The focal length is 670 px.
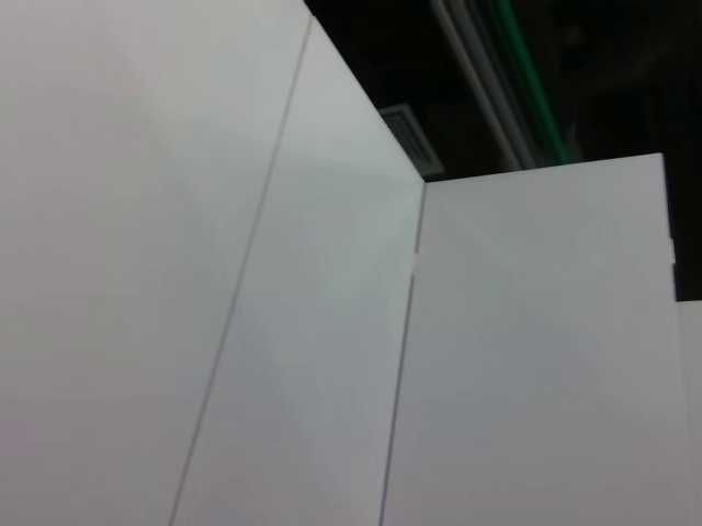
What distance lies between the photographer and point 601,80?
3467 millimetres

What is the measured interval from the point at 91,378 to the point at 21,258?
11.3cm

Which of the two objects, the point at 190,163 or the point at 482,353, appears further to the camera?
the point at 482,353

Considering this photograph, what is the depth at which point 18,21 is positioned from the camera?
20.69 inches

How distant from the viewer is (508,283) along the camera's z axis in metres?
1.10

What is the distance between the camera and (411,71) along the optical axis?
3.27m

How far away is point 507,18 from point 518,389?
86.65 inches

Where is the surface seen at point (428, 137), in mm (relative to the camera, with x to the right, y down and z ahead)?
(464, -706, 3667)

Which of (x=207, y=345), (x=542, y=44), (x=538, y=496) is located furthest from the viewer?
(x=542, y=44)

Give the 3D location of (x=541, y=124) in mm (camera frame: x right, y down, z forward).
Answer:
(975, -700, 3317)

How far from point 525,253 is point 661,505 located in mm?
433

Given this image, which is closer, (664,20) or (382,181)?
(382,181)

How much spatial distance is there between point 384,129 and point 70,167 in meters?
0.68

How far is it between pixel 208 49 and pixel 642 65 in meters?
3.17

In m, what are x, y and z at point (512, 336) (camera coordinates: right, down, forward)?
(0.265, 0.112, 1.050)

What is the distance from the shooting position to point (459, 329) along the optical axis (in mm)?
1096

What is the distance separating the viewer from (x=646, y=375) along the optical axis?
3.071 ft

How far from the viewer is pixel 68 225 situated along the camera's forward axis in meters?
0.55

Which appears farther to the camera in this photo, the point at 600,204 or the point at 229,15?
the point at 600,204

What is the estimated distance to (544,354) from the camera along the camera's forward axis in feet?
3.33

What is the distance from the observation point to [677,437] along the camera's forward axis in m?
0.88

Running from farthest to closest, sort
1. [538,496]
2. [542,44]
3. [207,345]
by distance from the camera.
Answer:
[542,44] > [538,496] > [207,345]

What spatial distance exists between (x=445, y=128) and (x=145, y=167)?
310.6cm
